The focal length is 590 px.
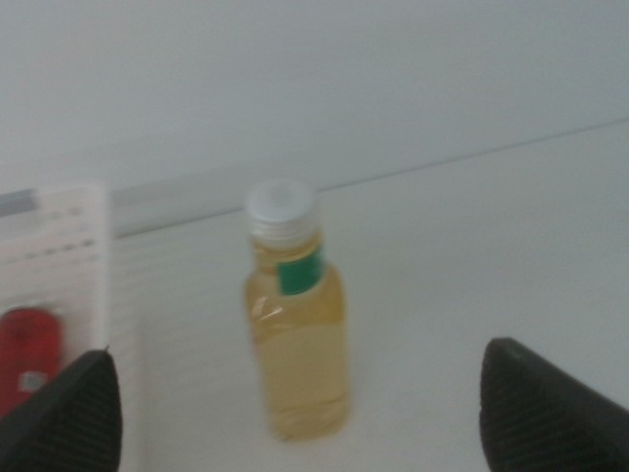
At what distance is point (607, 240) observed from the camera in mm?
563

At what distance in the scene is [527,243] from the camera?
569 millimetres

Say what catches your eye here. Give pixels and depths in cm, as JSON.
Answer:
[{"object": "red can", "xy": [17, 370], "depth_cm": 43.7}, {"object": "dustbin", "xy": [58, 249], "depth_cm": 47.0}, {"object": "yellow bottle", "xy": [298, 333], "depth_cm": 34.1}]

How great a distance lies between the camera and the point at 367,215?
0.616m

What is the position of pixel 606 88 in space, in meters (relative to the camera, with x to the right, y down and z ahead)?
(0.307, -0.156, 0.650)

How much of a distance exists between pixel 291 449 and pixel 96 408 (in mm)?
356

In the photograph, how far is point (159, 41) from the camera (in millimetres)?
484

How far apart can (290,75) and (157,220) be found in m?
0.204

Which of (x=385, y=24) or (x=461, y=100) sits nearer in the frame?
(x=385, y=24)

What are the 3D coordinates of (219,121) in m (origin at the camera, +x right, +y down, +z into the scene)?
(-0.088, -0.107, 0.549)

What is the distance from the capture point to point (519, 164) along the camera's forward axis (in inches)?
26.00

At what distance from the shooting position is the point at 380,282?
54.6cm

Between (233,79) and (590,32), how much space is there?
0.351m

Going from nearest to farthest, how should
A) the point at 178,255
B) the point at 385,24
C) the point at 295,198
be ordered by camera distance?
the point at 295,198
the point at 385,24
the point at 178,255

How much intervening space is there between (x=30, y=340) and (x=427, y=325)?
12.74 inches

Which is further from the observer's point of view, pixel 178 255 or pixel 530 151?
pixel 530 151

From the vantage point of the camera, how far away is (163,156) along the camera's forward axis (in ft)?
1.832

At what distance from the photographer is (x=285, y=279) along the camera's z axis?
1.022 feet
